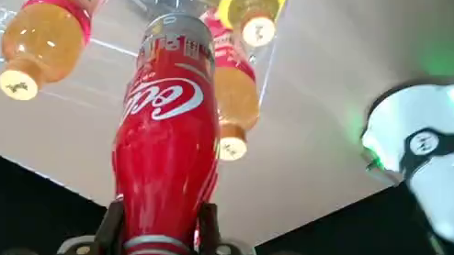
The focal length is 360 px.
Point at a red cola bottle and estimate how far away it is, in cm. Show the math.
Pixel: (166, 141)
Edge pixels: (113, 155), (216, 162)
Size in pixels = √((216 - 113)² + (162 - 155)²) = 103 px
True size ≈ 4.4 cm
Depth = focal length × true size / size in pixels = 360 × 4.4 / 103 = 15.4 cm
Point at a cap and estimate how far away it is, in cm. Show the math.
Pixel: (233, 146)
Edge pixels: (232, 125), (232, 160)
Size in pixels = 160 - 125 = 35 px
True size ≈ 3.1 cm
Depth = focal length × true size / size in pixels = 360 × 3.1 / 35 = 31.9 cm
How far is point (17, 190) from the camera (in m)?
0.785
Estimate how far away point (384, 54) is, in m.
0.579
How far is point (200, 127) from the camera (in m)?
0.152
